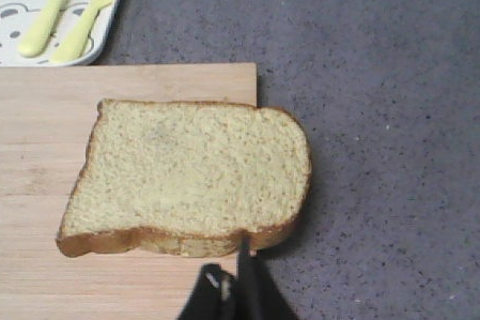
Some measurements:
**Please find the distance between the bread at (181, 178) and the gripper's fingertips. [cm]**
20.3

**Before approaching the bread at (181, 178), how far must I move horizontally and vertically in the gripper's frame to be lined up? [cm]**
left 3.1 / down 5.2

